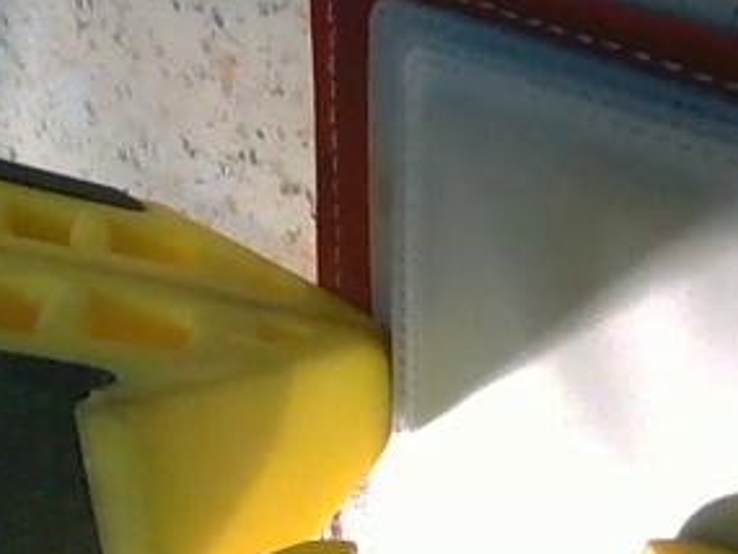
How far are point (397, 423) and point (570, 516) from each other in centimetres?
2.7

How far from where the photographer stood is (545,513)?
103 millimetres

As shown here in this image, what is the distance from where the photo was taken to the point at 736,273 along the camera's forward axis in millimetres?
74

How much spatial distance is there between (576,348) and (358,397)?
0.029m

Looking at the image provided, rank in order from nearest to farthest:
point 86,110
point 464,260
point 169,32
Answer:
point 464,260
point 169,32
point 86,110

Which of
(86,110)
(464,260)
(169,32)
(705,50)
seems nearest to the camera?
(705,50)

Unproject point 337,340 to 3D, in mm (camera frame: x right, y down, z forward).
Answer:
(-3, 7, 109)

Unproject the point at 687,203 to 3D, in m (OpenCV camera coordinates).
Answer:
(0.024, -0.006, 0.075)

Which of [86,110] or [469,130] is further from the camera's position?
[86,110]

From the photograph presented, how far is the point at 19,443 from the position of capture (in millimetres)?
85

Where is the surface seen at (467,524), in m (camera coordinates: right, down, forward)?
(0.011, 0.028, 0.115)

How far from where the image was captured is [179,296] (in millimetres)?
106

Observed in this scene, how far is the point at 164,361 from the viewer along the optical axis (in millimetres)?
95

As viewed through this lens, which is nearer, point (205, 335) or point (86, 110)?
point (205, 335)

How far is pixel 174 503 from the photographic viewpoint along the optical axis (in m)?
0.092

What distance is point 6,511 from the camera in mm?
88

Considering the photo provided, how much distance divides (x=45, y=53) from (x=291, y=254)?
70 millimetres

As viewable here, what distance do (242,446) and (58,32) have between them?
101 mm

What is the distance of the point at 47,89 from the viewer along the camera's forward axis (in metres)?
0.183

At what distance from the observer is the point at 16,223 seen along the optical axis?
11.5cm

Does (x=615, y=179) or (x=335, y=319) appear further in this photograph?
(x=335, y=319)
